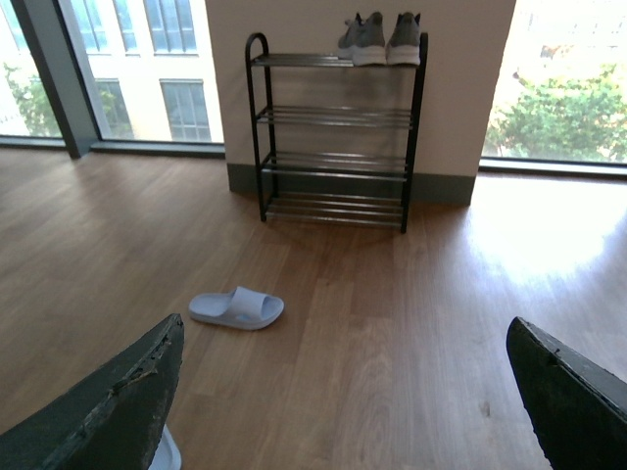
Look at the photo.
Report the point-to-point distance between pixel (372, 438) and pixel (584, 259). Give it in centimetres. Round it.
84 cm
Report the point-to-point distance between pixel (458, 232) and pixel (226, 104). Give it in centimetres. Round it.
86 cm
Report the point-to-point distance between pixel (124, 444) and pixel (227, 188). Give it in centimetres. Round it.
144 cm
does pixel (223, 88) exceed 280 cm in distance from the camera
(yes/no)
no
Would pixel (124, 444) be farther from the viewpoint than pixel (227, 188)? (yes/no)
no
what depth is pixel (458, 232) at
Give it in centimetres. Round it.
120 cm
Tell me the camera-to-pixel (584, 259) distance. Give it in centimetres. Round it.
108 cm
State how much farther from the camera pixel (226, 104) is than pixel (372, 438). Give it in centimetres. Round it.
67 cm
